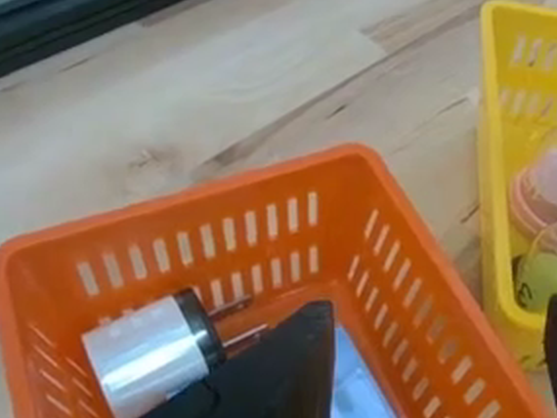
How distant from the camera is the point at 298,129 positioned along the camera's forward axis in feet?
0.94

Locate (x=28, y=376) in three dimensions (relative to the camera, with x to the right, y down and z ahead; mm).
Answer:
(-57, 39, 157)

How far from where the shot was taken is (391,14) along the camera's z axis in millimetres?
341

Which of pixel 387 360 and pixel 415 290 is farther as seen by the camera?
pixel 387 360

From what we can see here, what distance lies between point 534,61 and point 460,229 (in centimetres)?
8.4

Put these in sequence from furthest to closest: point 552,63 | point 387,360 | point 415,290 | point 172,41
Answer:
point 172,41
point 552,63
point 387,360
point 415,290

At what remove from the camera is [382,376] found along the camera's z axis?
0.21m

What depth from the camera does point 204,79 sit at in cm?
30.6

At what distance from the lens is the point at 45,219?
0.838 feet

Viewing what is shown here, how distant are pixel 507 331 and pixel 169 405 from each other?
0.13 meters

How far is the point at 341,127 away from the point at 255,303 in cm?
10.0

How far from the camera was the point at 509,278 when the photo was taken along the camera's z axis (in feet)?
0.57

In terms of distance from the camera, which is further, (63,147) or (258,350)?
(63,147)

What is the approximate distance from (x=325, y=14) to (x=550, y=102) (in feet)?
0.42

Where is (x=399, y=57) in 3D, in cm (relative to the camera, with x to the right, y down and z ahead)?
(6.2, -7.8, 31.9)

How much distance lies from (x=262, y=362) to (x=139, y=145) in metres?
0.21

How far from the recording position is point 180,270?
205mm

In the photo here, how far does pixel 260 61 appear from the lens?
0.31m

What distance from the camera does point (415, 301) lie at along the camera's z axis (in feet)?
0.62

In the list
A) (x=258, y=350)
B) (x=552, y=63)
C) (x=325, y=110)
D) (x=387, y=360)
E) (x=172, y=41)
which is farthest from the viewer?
(x=172, y=41)

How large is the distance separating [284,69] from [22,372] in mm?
196

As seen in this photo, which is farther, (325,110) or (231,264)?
(325,110)

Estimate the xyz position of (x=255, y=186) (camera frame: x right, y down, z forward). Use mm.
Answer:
(-6, -7, 195)
